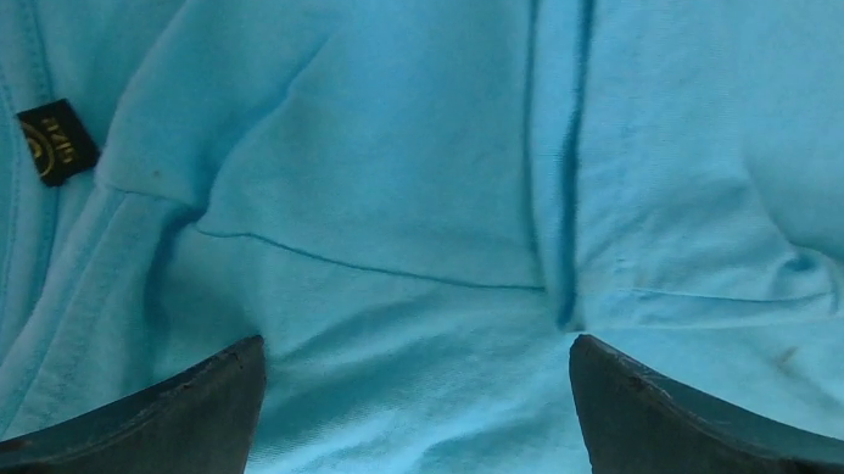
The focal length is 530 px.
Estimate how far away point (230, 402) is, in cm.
12.4
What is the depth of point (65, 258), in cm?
13.1
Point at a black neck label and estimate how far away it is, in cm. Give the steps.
Position in the image: (57, 143)
Opposite edges: (31, 152), (86, 132)
Apparent size = sqrt((86 - 31)**2 + (152 - 132)**2) = 59 px
True size ~ 1.3 cm
Depth = focal length * true size / apparent size = 530 * 1.3 / 59 = 11.7 cm
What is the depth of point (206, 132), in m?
0.130
